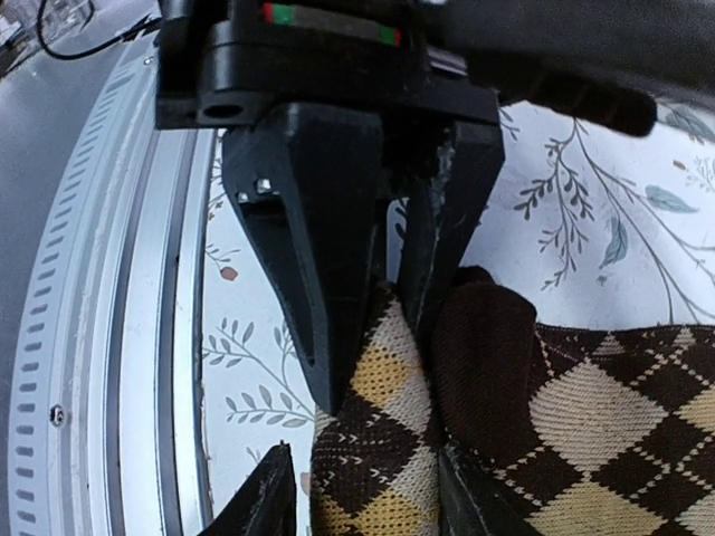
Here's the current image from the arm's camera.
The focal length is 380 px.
(1) Check which of point column 59, row 185 and point column 218, row 66 is farther from the camera.
Solution: point column 59, row 185
(2) Distance of point column 60, row 332 from the lens in centimetres? No need to be exact. Leave out the unit.
Solution: 15
(3) Depth estimate for point column 520, row 144, please. Give it in centimetres. No need to be exact. Leave out the unit.
Solution: 16
(4) How far does point column 60, row 332 sit from point column 218, row 66 in centimetres? No need to be exact. Leave out the unit.
Solution: 17
(5) Estimate the distance from the camera to point column 473, row 122. Give it in centimetres. No need to be exact. Leave out the unit.
Solution: 8
